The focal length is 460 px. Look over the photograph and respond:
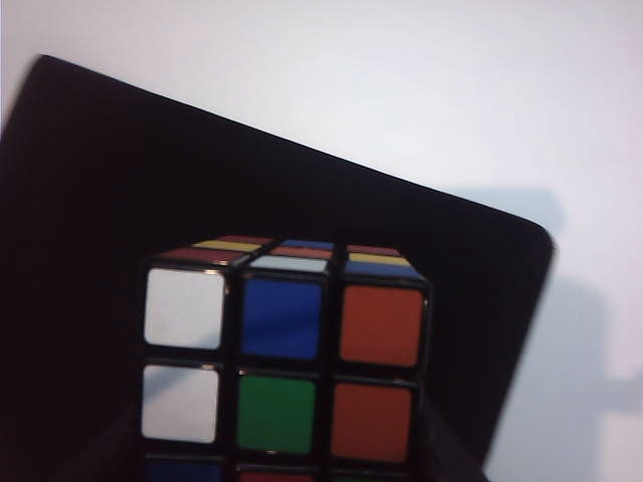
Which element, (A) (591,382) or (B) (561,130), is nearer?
(A) (591,382)

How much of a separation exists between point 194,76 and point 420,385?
0.902ft

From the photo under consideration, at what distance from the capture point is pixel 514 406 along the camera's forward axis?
23.8 cm

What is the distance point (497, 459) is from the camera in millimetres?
235

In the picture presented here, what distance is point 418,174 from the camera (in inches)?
10.50

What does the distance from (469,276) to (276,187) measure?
0.408 feet

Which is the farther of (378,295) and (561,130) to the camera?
(561,130)

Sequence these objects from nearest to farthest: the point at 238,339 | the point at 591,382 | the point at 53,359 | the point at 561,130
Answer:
1. the point at 238,339
2. the point at 591,382
3. the point at 561,130
4. the point at 53,359

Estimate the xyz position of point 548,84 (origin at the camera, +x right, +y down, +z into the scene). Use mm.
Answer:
(125, -87, 259)

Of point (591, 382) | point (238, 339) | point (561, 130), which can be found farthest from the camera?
point (561, 130)

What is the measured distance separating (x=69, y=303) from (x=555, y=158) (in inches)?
12.09

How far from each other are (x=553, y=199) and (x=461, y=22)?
4.67 inches

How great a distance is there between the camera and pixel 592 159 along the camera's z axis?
0.25 meters

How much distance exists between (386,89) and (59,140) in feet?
0.74

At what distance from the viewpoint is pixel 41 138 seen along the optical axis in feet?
1.05

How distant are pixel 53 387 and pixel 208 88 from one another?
0.706 feet

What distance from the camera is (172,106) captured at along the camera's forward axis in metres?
0.30

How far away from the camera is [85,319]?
0.959 ft

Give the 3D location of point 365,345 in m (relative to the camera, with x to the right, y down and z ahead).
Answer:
(0.008, 0.022, 0.094)

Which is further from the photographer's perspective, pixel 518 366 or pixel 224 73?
pixel 224 73

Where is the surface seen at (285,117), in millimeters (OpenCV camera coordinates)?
(-26, -77, 289)

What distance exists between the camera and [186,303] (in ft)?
0.30

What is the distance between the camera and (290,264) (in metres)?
0.10
